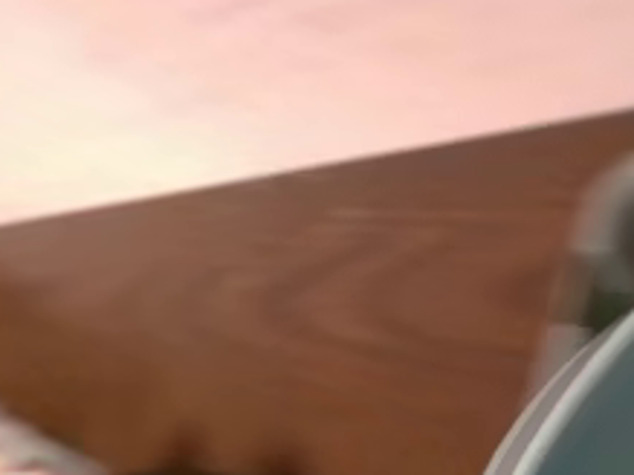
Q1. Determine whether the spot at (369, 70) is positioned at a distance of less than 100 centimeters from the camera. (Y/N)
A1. Y

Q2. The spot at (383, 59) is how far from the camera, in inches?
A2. 20.8 inches

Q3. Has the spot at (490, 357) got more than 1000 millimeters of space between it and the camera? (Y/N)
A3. N

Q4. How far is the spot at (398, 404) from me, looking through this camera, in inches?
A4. 19.3 inches

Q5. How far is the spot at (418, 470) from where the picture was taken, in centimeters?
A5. 45.5 centimeters

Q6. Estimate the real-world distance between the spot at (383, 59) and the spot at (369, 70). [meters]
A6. 0.016 meters

